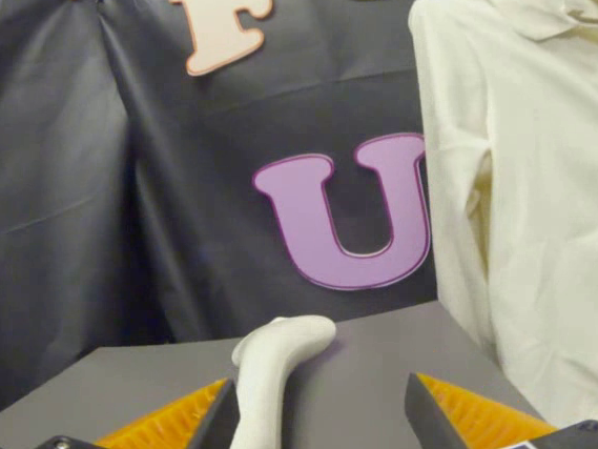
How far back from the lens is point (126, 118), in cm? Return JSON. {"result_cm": 61.5}
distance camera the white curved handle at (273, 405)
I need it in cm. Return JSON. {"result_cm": 19.7}
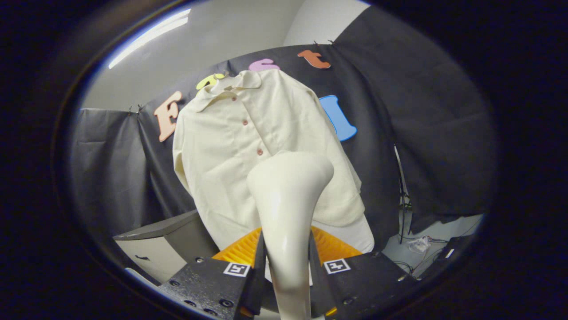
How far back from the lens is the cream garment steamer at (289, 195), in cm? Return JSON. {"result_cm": 11.9}
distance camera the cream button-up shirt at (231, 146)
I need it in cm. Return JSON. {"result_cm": 32.5}
